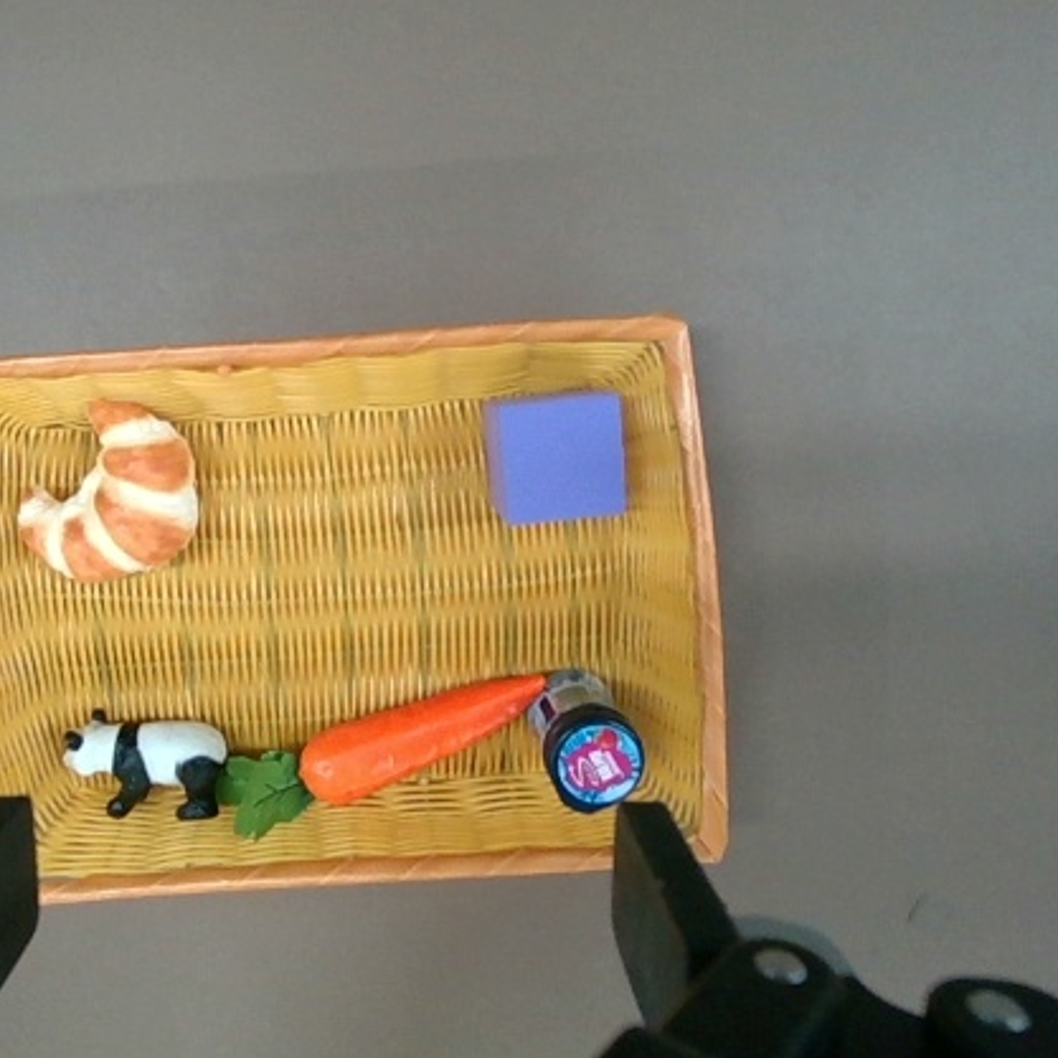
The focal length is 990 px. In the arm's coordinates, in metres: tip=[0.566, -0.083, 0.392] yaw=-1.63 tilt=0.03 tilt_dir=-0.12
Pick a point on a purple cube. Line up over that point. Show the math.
Purple cube: at (556, 450)
Where the gripper would land: (368, 556)
Offset right in the image ~ 0.096 m
Offset up in the image ~ 0.060 m
Image right, in the arm's axes = (cos(yaw), sin(yaw)) = (cos(-1.63), sin(-1.63)) = (-0.059, -0.998)
Image up, in the arm's axes = (-sin(yaw), cos(yaw)) = (0.998, -0.059)
Move = offset right * image right + offset up * image up = 0.096 * (-0.059, -0.998) + 0.060 * (0.998, -0.059) = (0.054, -0.099) m
Goal = tip + move = (0.566, -0.083) + (0.054, -0.099) = (0.620, -0.182) m
Distance to move = sqrt(0.054**2 + (-0.099)**2) = 0.113 m
Lined up to begin with (within 0.02 m)? 0.113 >= 0.02, so no
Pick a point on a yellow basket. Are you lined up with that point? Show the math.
Yellow basket: at (353, 579)
Where the gripper would land: (368, 556)
Offset right in the image ~ -0.008 m
Offset up in the image ~ -0.013 m
Image right, in the arm's axes = (cos(yaw), sin(yaw)) = (cos(-1.63), sin(-1.63)) = (-0.059, -0.998)
Image up, in the arm's axes = (-sin(yaw), cos(yaw)) = (0.998, -0.059)
Move = offset right * image right + offset up * image up = -0.008 * (-0.059, -0.998) + (-0.013) * (0.998, -0.059) = (-0.013, 0.009) m
Goal = tip + move = (0.566, -0.083) + (-0.013, 0.009) = (0.553, -0.074) m
Distance to move = sqrt((-0.013)**2 + 0.009**2) = 0.016 m
Lined up (within 0.02 m)? 0.016 < 0.02, so yes
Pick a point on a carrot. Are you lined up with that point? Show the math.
Carrot: at (364, 754)
Where the gripper would land: (368, 556)
Offset right in the image ~ -0.004 m
Offset up in the image ~ -0.104 m
Image right, in the arm's axes = (cos(yaw), sin(yaw)) = (cos(-1.63), sin(-1.63)) = (-0.059, -0.998)
Image up, in the arm's axes = (-sin(yaw), cos(yaw)) = (0.998, -0.059)
Move = offset right * image right + offset up * image up = -0.004 * (-0.059, -0.998) + (-0.104) * (0.998, -0.059) = (-0.104, 0.010) m
Goal = tip + move = (0.566, -0.083) + (-0.104, 0.010) = (0.462, -0.073) m
Distance to move = sqrt((-0.104)**2 + 0.010**2) = 0.104 m
Lined up (within 0.02 m)? 0.104 >= 0.02, so no
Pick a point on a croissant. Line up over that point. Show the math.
Croissant: at (128, 521)
Where the gripper would land: (368, 556)
Offset right in the image ~ -0.122 m
Offset up in the image ~ 0.027 m
Image right, in the arm's axes = (cos(yaw), sin(yaw)) = (cos(-1.63), sin(-1.63)) = (-0.059, -0.998)
Image up, in the arm's axes = (-sin(yaw), cos(yaw)) = (0.998, -0.059)
Move = offset right * image right + offset up * image up = -0.122 * (-0.059, -0.998) + 0.027 * (0.998, -0.059) = (0.034, 0.120) m
Goal = tip + move = (0.566, -0.083) + (0.034, 0.120) = (0.600, 0.037) m
Distance to move = sqrt(0.034**2 + 0.120**2) = 0.125 m
Lined up to begin with (within 0.02 m)? 0.125 >= 0.02, so no
